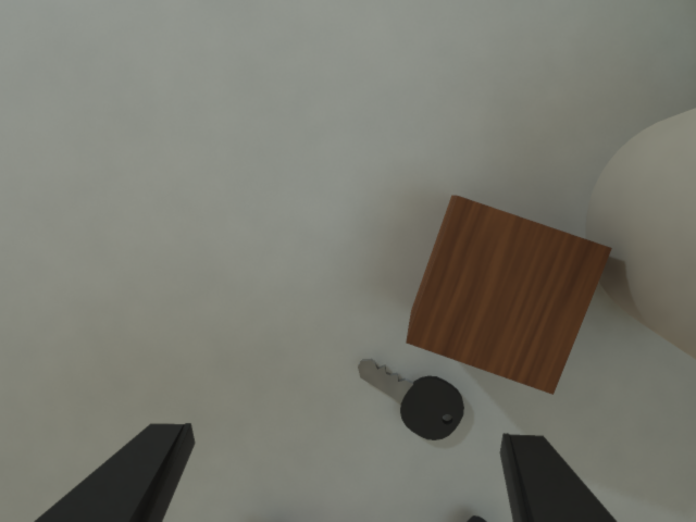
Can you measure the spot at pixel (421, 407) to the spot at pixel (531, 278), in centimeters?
7.6
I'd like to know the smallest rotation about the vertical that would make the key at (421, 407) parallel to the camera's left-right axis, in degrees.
31
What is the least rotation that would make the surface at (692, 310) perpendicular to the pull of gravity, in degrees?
90
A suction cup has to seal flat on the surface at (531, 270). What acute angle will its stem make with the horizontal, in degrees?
90
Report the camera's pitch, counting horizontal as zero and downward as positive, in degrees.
79
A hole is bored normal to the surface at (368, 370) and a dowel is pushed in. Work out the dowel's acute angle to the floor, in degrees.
90
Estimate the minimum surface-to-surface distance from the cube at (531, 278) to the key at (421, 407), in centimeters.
2.1
